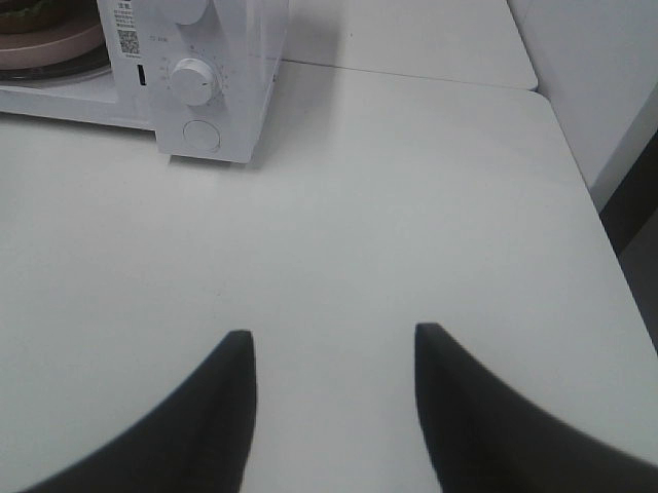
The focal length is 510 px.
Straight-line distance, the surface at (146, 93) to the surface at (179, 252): 15.4 centimetres.
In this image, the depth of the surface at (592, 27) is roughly 59.5 centimetres.
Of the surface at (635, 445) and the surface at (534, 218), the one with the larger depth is the surface at (534, 218).
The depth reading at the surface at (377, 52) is 71.8 centimetres.
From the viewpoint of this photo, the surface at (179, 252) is 45.0 centimetres away.
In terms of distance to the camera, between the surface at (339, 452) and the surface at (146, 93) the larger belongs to the surface at (146, 93).
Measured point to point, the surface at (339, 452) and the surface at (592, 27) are 54.1 centimetres apart.
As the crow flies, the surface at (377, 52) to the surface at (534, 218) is 33.6 centimetres.
